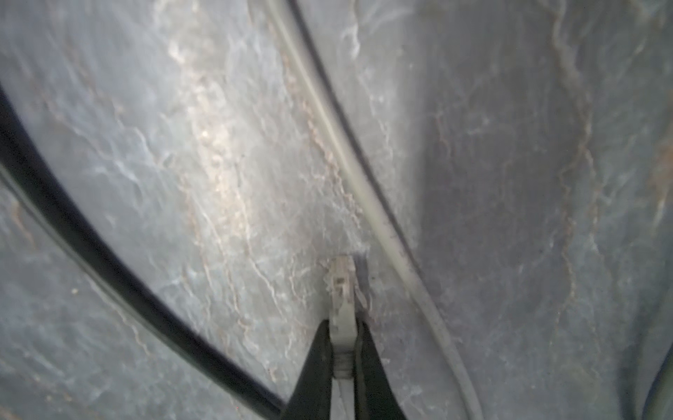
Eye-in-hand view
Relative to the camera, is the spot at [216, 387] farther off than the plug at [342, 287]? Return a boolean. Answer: true
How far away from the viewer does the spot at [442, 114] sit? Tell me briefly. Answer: Its depth is about 70 mm.
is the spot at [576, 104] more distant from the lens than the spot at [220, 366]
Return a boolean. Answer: false
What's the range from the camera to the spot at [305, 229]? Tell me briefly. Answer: About 80 mm from the camera.
